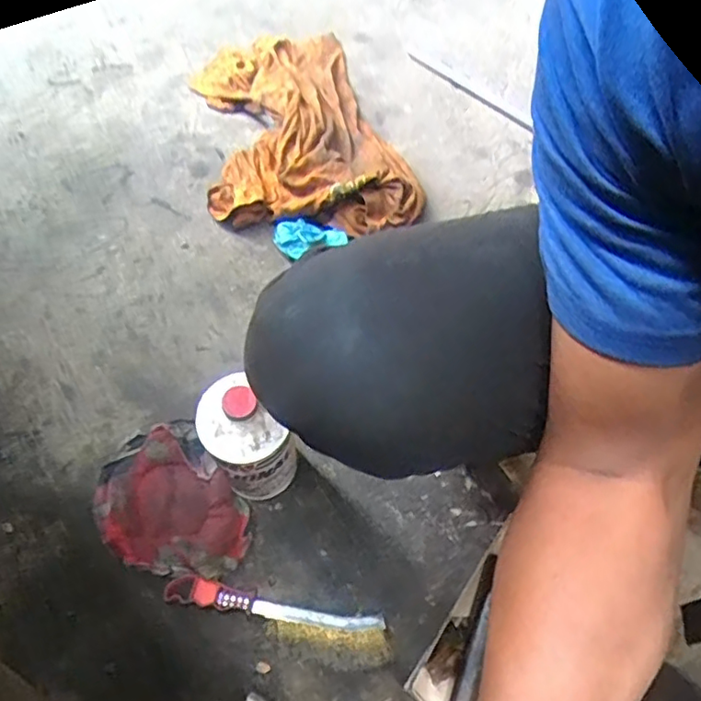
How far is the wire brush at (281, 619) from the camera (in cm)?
64.1
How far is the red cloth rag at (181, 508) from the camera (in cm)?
68.0
